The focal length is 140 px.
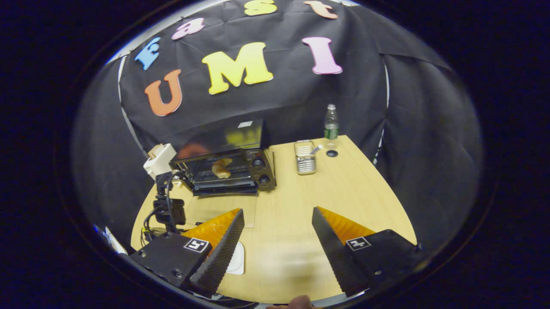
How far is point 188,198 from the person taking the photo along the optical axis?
475 mm

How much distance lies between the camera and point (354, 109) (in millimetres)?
675

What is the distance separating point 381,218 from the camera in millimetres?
269

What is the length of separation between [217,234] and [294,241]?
0.938 ft

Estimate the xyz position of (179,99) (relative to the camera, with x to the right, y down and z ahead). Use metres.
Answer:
(-0.576, -0.393, 0.598)

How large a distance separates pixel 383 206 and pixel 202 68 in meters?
1.06

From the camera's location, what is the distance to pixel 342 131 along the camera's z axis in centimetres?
75.8

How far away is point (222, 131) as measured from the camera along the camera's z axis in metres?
0.51

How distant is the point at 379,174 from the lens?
0.40 m

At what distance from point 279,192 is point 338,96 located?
641 millimetres

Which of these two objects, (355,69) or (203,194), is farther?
(355,69)

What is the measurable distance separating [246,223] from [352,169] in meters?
0.43

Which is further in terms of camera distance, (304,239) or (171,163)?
(171,163)

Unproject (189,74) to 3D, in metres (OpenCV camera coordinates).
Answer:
(-0.494, -0.538, 0.525)

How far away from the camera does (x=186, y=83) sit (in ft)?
1.82

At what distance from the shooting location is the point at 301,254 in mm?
254

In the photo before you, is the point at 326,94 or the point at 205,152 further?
the point at 326,94

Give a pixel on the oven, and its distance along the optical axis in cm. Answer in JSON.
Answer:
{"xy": [225, 165], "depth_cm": 52.2}
